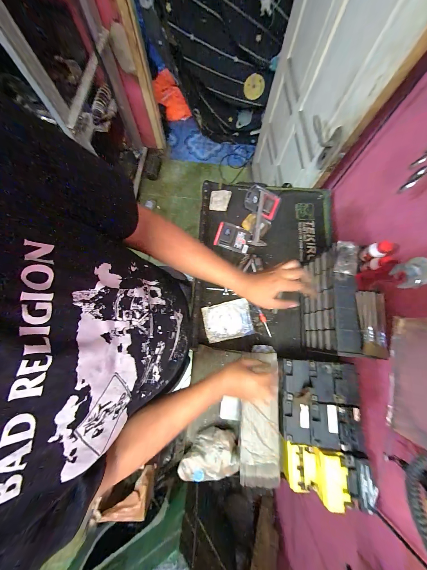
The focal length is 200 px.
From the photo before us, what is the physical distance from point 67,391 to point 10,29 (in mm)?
1042

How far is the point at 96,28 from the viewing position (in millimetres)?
937

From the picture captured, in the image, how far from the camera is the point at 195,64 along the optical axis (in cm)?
132.1

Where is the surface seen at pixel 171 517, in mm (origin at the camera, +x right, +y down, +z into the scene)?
(-173, 964, 844)

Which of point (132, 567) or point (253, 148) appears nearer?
point (132, 567)

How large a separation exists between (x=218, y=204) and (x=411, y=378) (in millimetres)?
731

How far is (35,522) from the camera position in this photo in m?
1.009

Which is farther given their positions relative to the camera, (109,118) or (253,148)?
(253,148)

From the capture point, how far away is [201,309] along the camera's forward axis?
2.320 feet

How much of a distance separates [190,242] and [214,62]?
1.575 meters

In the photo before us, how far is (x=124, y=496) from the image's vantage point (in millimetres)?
845

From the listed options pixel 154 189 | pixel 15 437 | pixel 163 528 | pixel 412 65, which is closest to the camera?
pixel 15 437

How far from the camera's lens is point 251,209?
0.801 meters

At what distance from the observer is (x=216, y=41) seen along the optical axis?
46.90 inches

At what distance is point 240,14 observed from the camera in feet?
3.452

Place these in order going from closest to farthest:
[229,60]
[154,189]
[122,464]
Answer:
1. [122,464]
2. [229,60]
3. [154,189]

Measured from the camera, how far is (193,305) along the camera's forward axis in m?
0.700

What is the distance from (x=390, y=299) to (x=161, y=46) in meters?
1.901

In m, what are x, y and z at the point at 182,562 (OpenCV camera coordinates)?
(-0.108, 0.966, 0.710)

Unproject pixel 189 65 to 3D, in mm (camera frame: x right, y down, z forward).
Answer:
(-157, -1444, 1342)

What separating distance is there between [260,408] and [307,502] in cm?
102.1

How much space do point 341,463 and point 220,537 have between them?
3.262 feet

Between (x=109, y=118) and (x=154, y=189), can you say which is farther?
(x=154, y=189)
